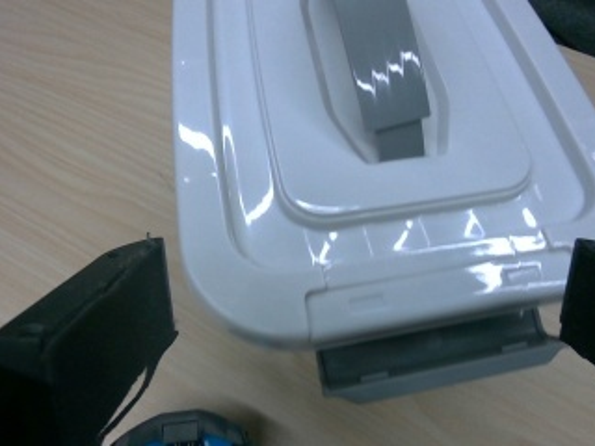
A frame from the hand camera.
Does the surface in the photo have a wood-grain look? Yes, it does.
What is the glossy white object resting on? The glossy white object is resting on a light wood-grain surface.
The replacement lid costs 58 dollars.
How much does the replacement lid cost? The replacement lid costs 58 dollars.
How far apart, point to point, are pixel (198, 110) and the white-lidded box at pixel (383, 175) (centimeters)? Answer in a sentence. Measured point to point, pixel (198, 110) and the white-lidded box at pixel (383, 175) are 7.7 centimetres apart.
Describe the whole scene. A glossy white plastic object with rounded corners and a grey strip on top sits on a light wood-grain surface, with a grey piece sticking out below its near edge. Dark gripper fingers show at the left and right edges. A dark, rounded item with some blue on it is partly visible at the bottom.
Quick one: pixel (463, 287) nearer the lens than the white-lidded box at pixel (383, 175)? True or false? True.
